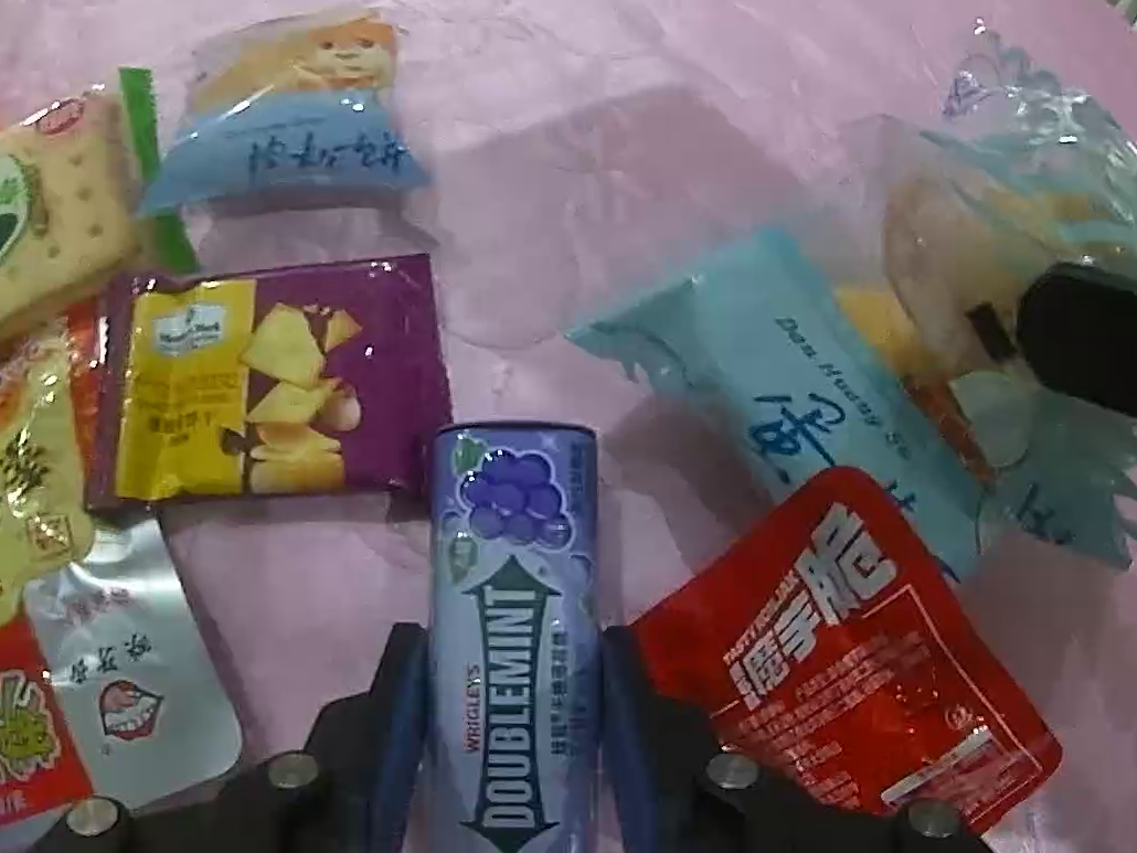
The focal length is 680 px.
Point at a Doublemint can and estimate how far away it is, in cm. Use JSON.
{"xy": [516, 652], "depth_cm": 10.5}
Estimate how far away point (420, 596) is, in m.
0.12
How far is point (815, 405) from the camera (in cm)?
10.0
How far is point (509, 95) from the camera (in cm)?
15.7
